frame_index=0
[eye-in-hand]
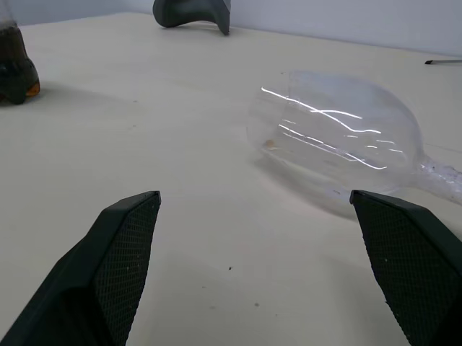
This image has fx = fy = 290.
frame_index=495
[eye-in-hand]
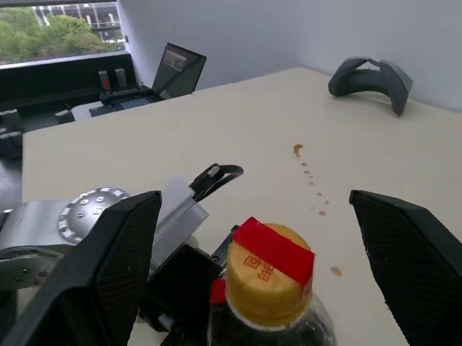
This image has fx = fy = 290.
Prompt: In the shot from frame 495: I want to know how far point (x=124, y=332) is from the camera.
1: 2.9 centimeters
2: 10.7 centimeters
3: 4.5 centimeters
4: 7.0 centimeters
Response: 4

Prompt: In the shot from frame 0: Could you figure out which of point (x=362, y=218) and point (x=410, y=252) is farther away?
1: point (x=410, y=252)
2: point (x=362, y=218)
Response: 2

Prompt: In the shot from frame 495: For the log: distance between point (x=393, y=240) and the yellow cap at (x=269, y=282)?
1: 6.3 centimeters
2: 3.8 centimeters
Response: 2

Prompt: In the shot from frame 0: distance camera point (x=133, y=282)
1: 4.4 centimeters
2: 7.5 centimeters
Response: 2

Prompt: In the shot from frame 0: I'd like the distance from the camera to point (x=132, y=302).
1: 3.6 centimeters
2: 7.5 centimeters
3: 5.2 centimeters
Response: 2

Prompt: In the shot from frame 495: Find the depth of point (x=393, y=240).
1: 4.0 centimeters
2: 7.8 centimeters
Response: 2

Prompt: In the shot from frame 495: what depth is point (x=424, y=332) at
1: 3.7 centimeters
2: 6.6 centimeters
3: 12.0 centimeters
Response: 2

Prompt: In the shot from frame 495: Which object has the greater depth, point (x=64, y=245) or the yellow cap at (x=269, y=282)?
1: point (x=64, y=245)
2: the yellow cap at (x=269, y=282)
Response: 1

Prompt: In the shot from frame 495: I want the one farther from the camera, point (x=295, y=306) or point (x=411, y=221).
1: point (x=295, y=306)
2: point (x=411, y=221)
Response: 1

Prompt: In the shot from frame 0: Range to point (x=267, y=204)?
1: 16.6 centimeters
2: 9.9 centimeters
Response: 1

